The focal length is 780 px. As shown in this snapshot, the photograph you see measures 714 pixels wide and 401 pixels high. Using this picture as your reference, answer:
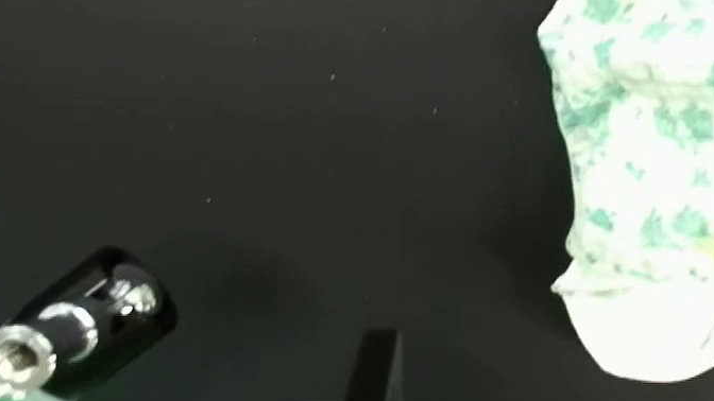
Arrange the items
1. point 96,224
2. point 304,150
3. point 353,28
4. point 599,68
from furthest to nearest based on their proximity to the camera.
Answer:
point 96,224 > point 304,150 > point 353,28 > point 599,68

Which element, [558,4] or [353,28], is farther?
[353,28]

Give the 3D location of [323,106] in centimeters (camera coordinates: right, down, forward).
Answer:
(-1.3, -4.0, 34.8)

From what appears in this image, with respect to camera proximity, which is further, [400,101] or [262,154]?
[262,154]

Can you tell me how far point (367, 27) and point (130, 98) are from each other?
0.384 ft

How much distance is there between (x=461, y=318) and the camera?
36.4 centimetres

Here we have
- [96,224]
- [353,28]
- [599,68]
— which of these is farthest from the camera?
[96,224]

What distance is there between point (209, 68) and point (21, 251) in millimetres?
151

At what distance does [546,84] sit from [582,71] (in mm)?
28

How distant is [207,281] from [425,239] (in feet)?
0.38

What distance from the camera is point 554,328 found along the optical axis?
1.152 ft

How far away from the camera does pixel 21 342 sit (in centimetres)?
20.1

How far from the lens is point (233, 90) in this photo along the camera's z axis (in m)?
0.36

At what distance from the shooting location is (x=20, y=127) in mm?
398

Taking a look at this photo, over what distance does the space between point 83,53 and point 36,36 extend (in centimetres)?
2.2

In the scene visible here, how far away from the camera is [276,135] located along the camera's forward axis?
36.0 centimetres

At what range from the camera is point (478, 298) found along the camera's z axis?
14.06 inches

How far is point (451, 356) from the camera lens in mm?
372

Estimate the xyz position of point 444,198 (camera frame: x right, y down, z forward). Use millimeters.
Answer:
(39, -1, 346)

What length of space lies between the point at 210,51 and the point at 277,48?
0.101 ft

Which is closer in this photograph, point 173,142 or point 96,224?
point 173,142

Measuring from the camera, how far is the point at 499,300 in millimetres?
354

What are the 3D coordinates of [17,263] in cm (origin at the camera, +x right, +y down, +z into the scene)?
(-17.2, 3.4, 42.9)
